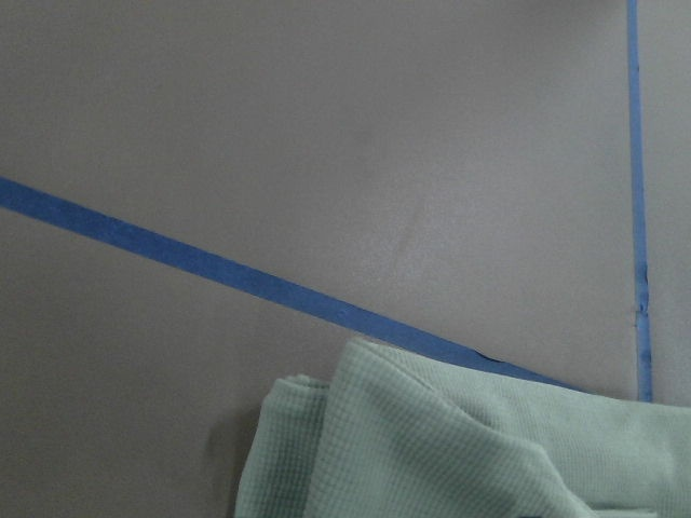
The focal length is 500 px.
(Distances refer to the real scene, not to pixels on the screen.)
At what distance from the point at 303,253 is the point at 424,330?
0.06 m

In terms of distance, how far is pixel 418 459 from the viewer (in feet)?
0.56

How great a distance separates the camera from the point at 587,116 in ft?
1.00

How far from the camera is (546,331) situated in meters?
0.24

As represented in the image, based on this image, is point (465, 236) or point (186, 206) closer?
point (186, 206)

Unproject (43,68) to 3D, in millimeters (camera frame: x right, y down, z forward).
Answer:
(-112, -72, 185)

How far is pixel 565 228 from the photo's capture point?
26.6cm

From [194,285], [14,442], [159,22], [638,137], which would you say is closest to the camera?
[14,442]

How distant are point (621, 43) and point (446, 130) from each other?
187mm

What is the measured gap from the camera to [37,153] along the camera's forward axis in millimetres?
175

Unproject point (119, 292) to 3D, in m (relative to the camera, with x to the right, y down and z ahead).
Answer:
(-0.077, 0.011, 0.172)

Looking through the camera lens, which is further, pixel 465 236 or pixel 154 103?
pixel 465 236

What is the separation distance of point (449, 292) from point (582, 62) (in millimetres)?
201

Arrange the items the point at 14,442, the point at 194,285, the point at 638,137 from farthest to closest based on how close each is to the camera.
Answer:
1. the point at 638,137
2. the point at 194,285
3. the point at 14,442

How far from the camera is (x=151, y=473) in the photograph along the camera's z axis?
158 millimetres

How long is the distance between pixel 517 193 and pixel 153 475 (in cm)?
20.8

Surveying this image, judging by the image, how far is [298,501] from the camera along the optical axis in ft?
0.54

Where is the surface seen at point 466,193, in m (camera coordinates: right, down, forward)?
(0.059, -0.034, 0.247)

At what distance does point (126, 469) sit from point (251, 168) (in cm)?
11.8

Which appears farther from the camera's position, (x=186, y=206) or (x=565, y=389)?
(x=565, y=389)

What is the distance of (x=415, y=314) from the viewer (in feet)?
0.70

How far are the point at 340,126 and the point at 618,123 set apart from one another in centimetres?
19.6

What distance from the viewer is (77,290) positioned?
167mm
